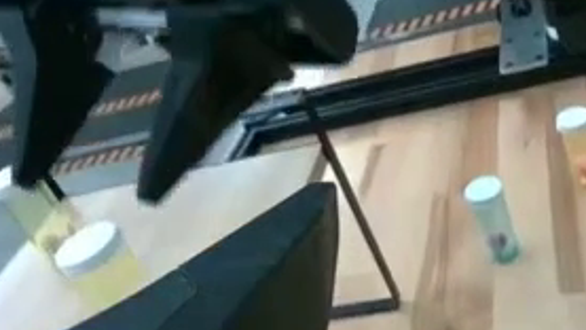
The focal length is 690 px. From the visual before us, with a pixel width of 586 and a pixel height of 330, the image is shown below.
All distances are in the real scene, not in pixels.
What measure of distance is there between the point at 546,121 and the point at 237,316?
1.899ft

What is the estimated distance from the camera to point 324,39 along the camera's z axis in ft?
0.92

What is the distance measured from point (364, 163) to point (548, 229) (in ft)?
0.72

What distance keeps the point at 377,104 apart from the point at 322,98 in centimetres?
8.5

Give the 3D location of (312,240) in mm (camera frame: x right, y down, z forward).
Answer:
(3, 10, 91)

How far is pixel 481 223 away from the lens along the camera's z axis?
0.47m

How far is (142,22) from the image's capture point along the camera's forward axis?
12.47 inches

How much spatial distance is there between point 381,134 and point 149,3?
0.42m

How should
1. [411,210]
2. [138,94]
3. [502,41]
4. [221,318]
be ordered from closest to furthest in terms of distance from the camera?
[221,318] → [411,210] → [502,41] → [138,94]

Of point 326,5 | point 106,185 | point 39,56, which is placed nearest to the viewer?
point 326,5

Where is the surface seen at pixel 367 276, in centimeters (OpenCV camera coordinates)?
(5.8, 8.5, 53.8)

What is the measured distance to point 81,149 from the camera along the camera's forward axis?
332.3 cm

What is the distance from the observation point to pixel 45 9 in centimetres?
32.7

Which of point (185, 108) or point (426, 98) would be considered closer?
point (185, 108)

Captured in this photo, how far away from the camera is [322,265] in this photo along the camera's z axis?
0.10 metres

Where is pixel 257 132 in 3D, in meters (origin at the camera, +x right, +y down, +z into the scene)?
(-0.037, -0.037, 0.781)

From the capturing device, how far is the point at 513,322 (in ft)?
1.44

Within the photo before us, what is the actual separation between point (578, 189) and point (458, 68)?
0.24 m

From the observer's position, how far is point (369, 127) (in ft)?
2.36

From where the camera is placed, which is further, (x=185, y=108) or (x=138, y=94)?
(x=138, y=94)

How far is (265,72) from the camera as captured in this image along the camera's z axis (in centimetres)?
29.8

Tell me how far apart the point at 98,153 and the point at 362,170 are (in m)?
2.69

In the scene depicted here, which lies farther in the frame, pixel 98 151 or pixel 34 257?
pixel 98 151
